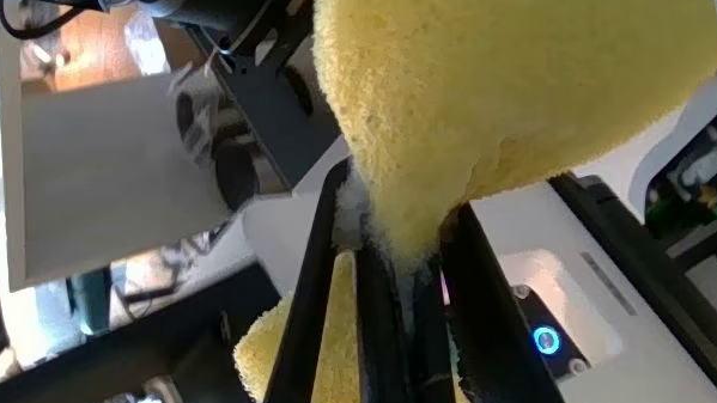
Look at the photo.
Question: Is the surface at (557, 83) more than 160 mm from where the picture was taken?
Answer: no

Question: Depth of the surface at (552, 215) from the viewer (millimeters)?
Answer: 420

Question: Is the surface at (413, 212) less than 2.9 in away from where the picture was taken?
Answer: no

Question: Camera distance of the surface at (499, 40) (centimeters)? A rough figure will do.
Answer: 11

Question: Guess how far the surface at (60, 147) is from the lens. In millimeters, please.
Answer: 1606

